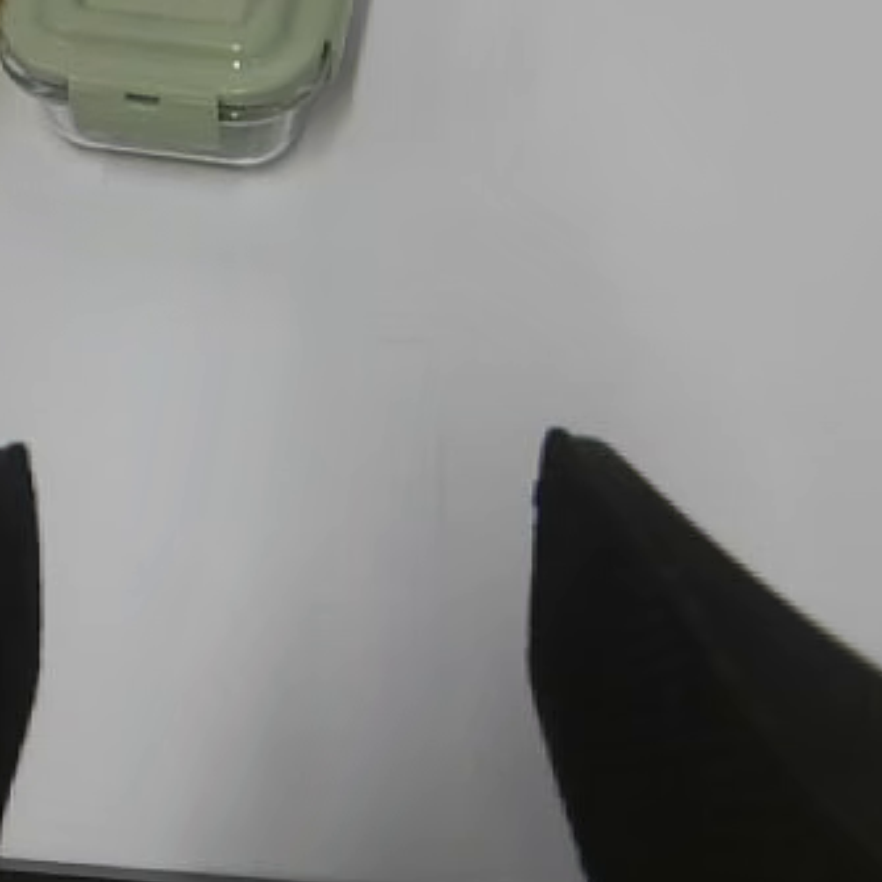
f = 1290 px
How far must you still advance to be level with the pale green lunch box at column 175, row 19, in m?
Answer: 0.289 meters
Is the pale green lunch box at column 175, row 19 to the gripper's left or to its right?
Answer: Left
